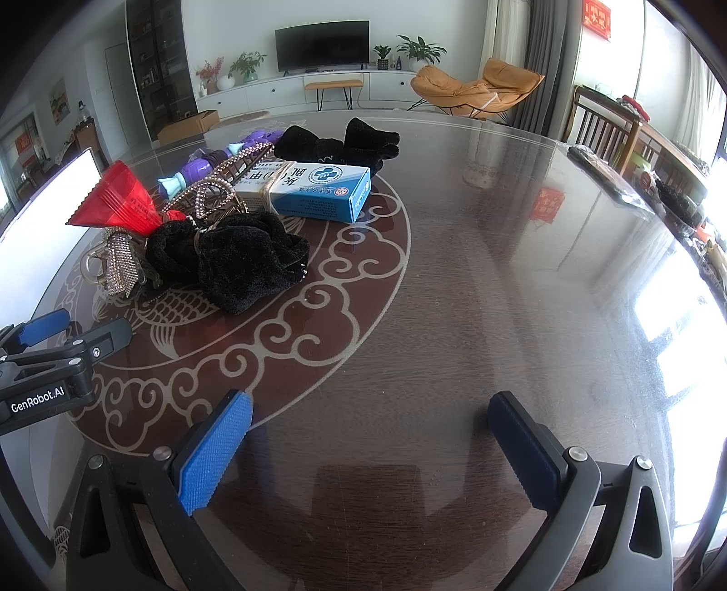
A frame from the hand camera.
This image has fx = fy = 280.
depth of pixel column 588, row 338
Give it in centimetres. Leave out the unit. 12.9
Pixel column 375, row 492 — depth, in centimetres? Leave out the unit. 9.1
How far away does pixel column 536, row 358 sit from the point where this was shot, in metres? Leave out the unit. 0.123
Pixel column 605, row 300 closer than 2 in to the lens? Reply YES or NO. NO
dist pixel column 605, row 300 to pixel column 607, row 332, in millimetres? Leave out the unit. 30
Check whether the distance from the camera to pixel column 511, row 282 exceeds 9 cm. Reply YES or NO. YES
